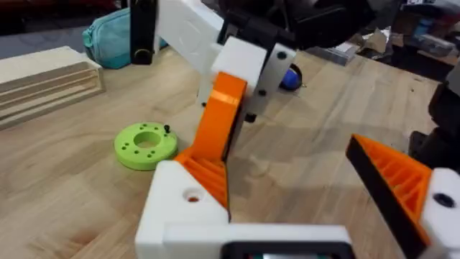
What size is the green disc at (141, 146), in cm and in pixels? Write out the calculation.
Physical span ~ 8.5 cm
Opposite edges: (114, 146), (177, 146)
Span in pixels = 177 - 114 = 63 px
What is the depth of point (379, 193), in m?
0.13
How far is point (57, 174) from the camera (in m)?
0.33
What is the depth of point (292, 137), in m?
0.47
